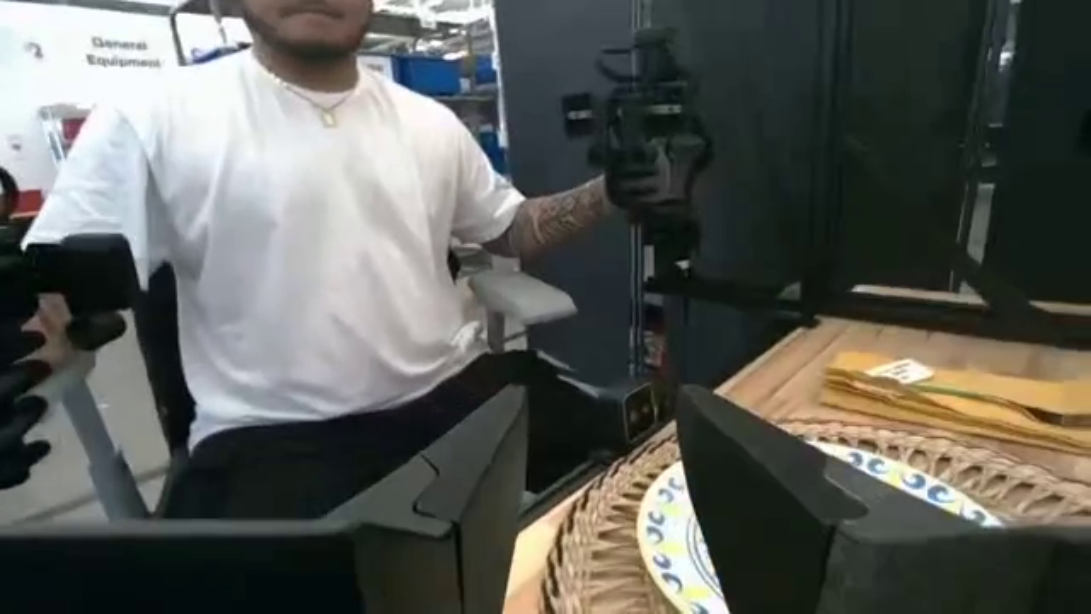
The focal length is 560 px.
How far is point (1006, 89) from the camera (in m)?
1.131
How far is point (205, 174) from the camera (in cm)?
56.5
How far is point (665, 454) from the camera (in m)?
0.448
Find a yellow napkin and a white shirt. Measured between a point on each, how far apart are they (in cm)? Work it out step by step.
Yellow napkin: pixel (1020, 410), depth ≈ 45.6 cm
White shirt: pixel (300, 214), depth ≈ 61.4 cm
Offset in the image plane ≈ 69.4 cm
Depth offset = 61.4 - 45.6 = 15.8 cm
Distance = √(offset in the image plane² + depth offset²) = √(69.4² + 15.8²) = 71.2 cm
